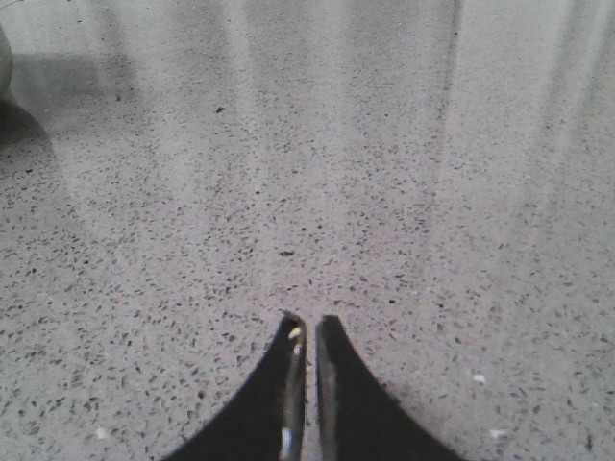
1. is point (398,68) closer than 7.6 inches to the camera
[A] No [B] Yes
A
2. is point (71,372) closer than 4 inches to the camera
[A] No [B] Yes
A
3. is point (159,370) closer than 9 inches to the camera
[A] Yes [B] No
A
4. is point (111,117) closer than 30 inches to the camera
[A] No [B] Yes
B
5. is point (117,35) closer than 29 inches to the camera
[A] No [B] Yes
B
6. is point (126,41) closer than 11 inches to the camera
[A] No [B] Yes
A
